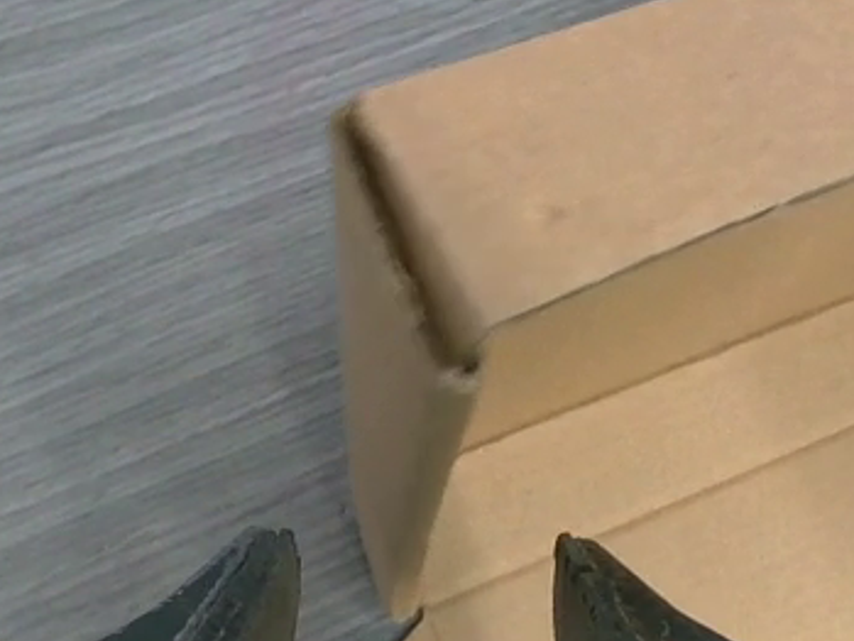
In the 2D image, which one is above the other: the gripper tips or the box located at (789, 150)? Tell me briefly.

The box located at (789, 150) appears above the gripper tips in the 2D image.

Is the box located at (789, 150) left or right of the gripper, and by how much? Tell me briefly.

Roughly 0.036 metres to the right for the box.

